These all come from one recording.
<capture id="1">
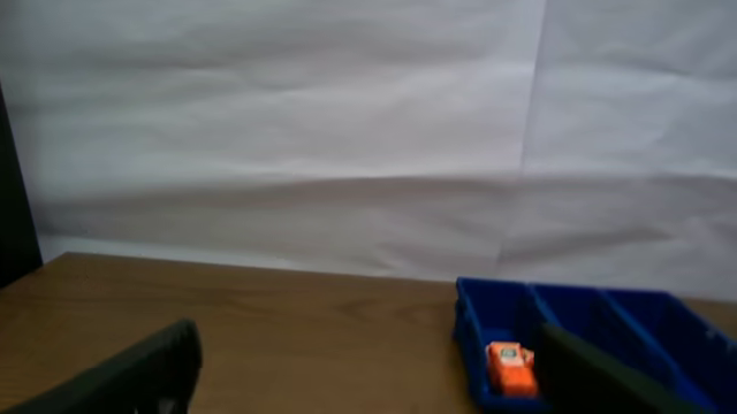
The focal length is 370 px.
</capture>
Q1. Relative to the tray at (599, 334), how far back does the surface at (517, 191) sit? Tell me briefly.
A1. It's 10.7 centimetres farther away.

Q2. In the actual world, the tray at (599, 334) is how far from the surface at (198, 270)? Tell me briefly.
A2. I get 62.7 centimetres.

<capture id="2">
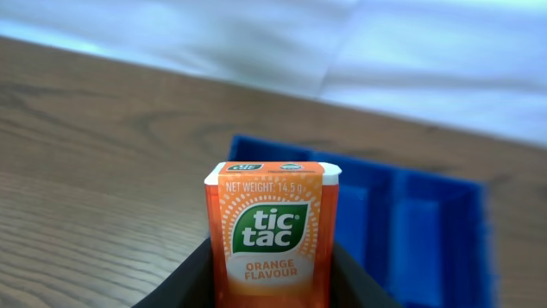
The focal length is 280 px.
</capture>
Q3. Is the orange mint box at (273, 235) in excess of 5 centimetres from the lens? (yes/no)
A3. Yes.

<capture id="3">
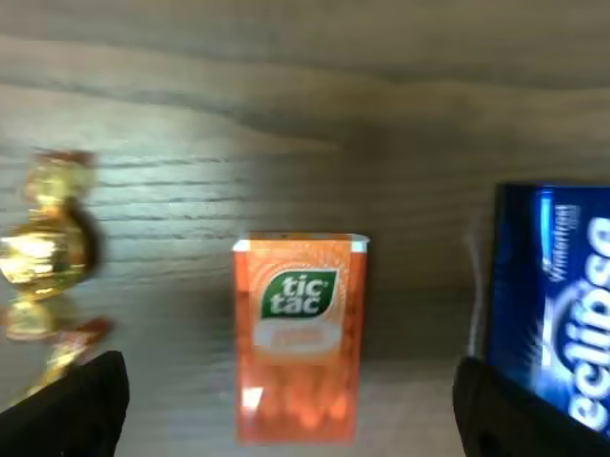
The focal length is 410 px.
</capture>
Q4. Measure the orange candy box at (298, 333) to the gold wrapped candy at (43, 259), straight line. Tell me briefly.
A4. Approximately 7.9 centimetres.

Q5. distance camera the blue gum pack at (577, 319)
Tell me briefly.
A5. 12.1 centimetres or so.

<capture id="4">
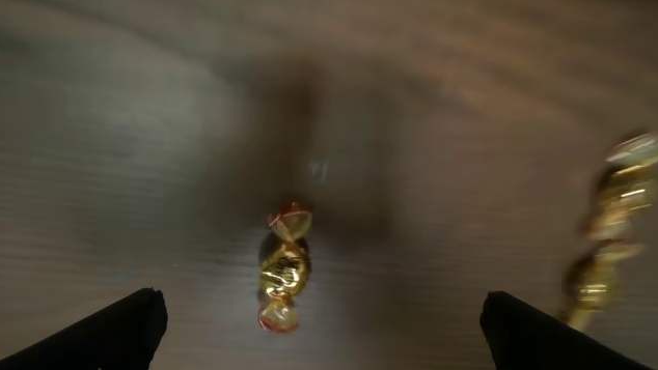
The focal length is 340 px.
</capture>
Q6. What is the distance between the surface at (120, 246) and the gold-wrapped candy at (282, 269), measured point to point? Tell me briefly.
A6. I get 7.1 centimetres.

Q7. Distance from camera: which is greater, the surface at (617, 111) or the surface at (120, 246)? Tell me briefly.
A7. I'd go with the surface at (617, 111).

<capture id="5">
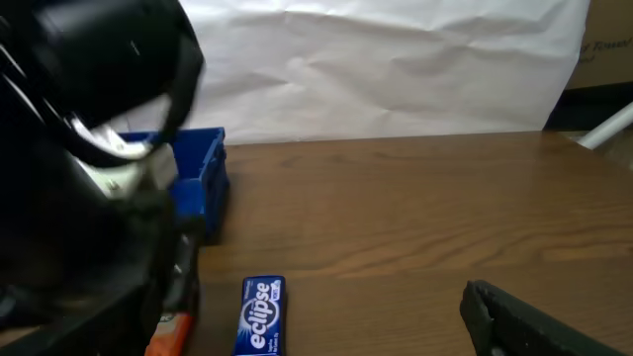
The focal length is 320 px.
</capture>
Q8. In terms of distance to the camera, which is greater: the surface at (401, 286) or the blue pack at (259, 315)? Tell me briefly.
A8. The surface at (401, 286), by depth.

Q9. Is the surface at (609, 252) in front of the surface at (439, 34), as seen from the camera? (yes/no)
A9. Yes.

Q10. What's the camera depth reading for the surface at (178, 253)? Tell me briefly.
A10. I'd estimate 18.2 centimetres.

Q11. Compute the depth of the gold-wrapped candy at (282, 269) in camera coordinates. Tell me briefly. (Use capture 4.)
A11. Its depth is about 14.6 centimetres.

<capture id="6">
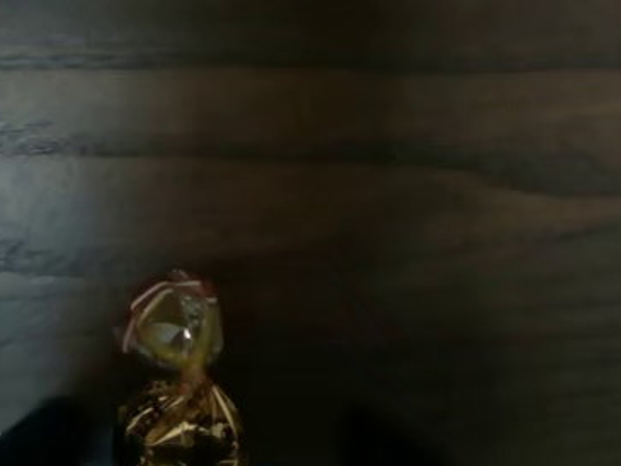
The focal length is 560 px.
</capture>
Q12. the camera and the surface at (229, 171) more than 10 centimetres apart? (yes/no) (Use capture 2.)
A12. No.

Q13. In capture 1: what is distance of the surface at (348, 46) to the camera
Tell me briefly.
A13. Estimated at 54.9 centimetres.

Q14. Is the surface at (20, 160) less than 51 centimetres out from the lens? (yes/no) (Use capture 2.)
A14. Yes.

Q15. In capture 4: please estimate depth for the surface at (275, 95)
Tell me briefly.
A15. Maybe 14.4 centimetres.

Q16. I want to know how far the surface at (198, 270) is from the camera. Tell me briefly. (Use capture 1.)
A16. I'd estimate 65.6 centimetres.

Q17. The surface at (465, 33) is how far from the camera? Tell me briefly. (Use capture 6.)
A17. That's 9.6 centimetres.

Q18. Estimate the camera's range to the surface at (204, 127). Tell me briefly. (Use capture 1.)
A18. Looks like 60.0 centimetres.

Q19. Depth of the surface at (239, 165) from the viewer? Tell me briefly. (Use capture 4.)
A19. Approximately 14.7 centimetres.

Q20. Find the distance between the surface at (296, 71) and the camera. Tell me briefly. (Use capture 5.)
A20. 55.8 centimetres.

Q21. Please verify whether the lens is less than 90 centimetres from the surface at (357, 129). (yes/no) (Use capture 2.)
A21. Yes.

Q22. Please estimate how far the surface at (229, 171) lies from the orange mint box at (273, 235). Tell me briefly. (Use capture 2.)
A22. Straight line: 2.2 centimetres.

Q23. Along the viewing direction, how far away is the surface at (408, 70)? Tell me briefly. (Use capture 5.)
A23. Its depth is about 57.4 centimetres.

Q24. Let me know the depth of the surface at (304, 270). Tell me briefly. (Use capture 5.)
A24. Its depth is about 33.7 centimetres.

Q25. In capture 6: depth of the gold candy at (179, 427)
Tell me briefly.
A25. Its depth is about 8.4 centimetres.

